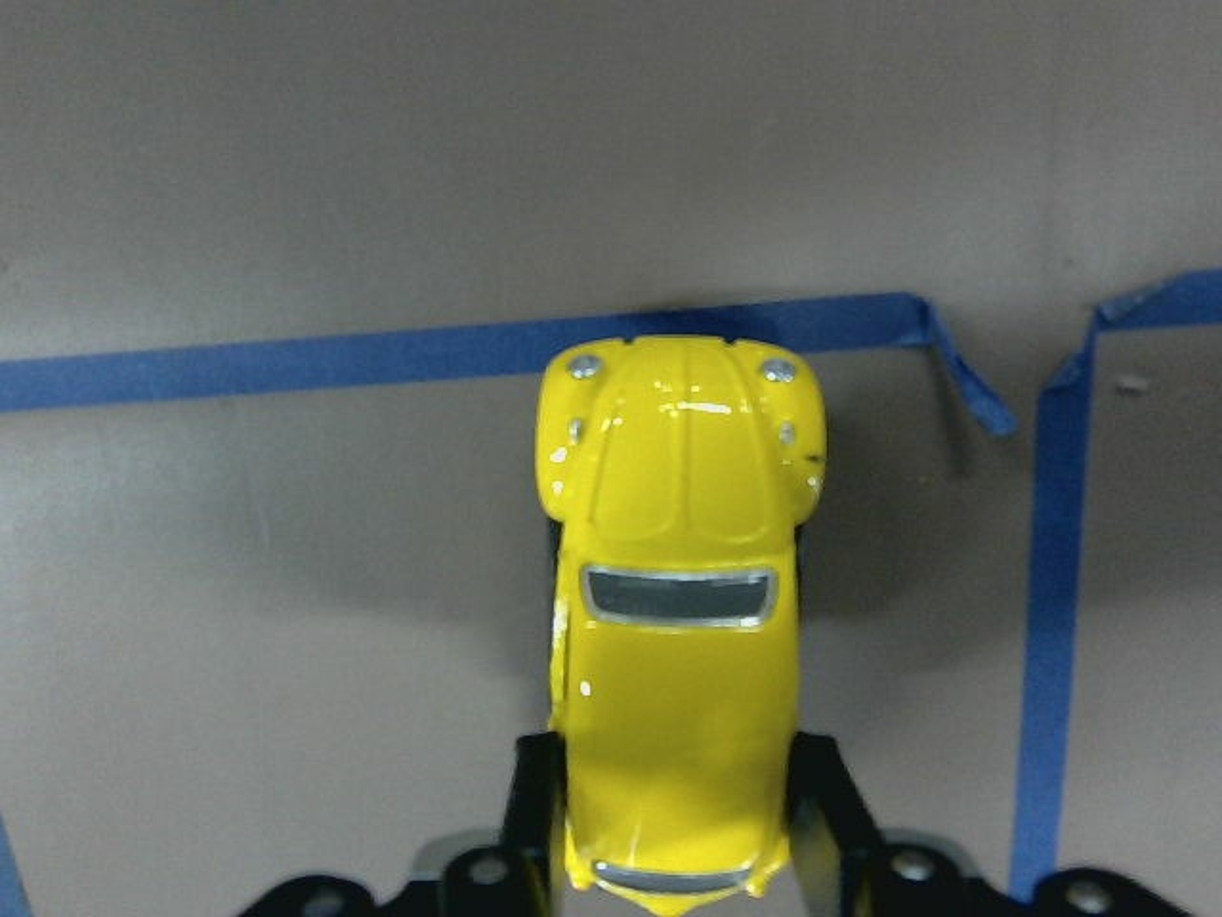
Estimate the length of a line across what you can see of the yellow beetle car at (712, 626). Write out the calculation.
Physical span ≈ 3.9 cm
Edges: (552, 626), (799, 626)
Span in pixels = 799 - 552 = 247 px
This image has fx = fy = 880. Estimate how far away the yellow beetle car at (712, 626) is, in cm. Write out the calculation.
Depth = focal length · physical span / span in pixels = 880 · 3.9 / 247 = 13.9 cm
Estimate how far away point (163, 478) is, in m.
0.181
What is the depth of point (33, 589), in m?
0.189
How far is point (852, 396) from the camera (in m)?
0.170
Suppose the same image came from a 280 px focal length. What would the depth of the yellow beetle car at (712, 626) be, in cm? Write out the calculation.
Depth = focal length · physical span / span in pixels = 280 · 3.9 / 247 = 4.4 cm
